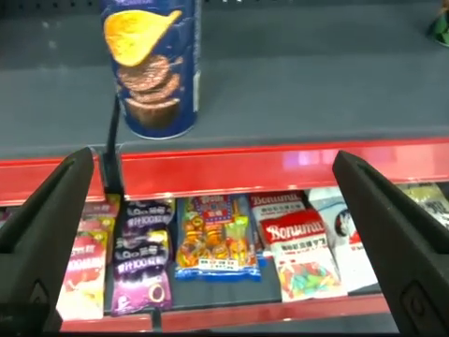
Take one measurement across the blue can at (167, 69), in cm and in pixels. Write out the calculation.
Actual size ≈ 6.3 cm
Edges: (113, 69), (198, 69)
Size in the image = 198 - 113 = 85 px
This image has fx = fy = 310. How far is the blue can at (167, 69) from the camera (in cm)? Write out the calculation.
Depth = focal length * actual size / size in the image = 310 * 6.3 / 85 = 23.0 cm
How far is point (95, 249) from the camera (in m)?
0.600
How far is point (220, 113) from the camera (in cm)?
27.8
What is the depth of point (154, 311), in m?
0.553
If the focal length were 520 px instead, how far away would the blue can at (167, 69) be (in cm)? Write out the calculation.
Depth = focal length * actual size / size in the image = 520 * 6.3 / 85 = 38.5 cm
